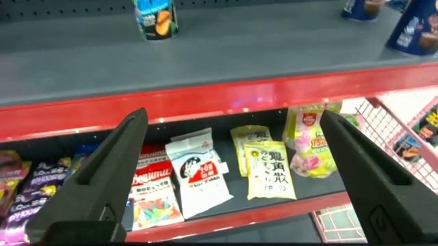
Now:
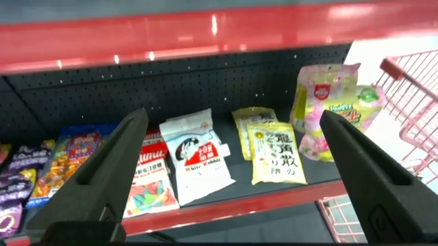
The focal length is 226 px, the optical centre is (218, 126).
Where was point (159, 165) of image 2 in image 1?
[166, 182]
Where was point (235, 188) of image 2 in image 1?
[233, 202]
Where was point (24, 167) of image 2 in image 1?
[45, 183]
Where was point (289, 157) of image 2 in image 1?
[280, 174]
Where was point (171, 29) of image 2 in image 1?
[183, 98]
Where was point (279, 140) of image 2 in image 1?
[272, 158]
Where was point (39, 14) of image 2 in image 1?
[85, 89]
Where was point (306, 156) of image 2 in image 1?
[297, 172]
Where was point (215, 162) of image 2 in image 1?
[215, 180]
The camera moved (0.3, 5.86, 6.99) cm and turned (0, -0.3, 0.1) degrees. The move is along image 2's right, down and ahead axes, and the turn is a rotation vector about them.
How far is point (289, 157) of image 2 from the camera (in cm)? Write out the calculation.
In image 1: (280, 174)
Lens distortion: small
Without the rotation = (280, 174) rotated by (0, 0.3, -0.1) degrees = (281, 174)
Parallax in y = 174 - 157 = 17 px
Pixels from centre = 174 - 126 = 48 px
Depth = (focal length * move down - pixels from centre * move ahead) / parallax = (226 * 5.86 - 48 * 6.99) / 17 = (1324.36 - 335.52) / 17 = 988.84 / 17 = 58.2 cm
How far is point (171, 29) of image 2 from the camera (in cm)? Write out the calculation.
In image 1: (183, 98)
Lens distortion: small
Without the rotation = (183, 98) rotated by (0, 0.3, -0.1) degrees = (184, 98)
Parallax in y = 98 - 29 = 69 px
Pixels from centre = 98 - 126 = -28 px
Depth = (focal length * move down - pixels from centre * move ahead) / parallax = (226 * 5.86 - (-28) * 6.99) / 69 = (1324.36 - (-195.72)) / 69 = 1520.08 / 69 = 22.0 cm
